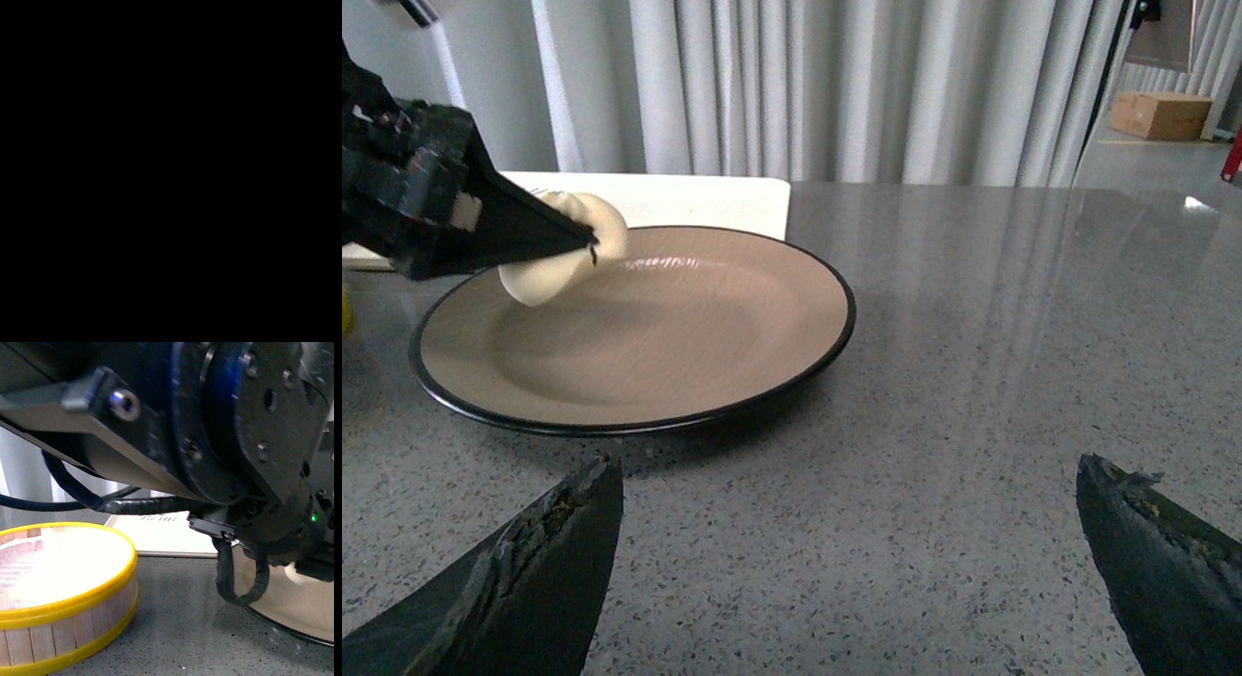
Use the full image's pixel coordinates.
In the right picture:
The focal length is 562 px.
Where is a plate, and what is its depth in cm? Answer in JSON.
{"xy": [667, 346], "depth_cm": 32.5}
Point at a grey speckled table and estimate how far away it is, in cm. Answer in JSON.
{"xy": [1017, 366], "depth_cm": 34.4}
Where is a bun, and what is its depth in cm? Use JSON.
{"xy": [572, 258], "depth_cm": 28.4}
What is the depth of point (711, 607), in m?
0.199
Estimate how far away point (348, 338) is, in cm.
35.8
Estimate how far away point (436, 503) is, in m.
0.238
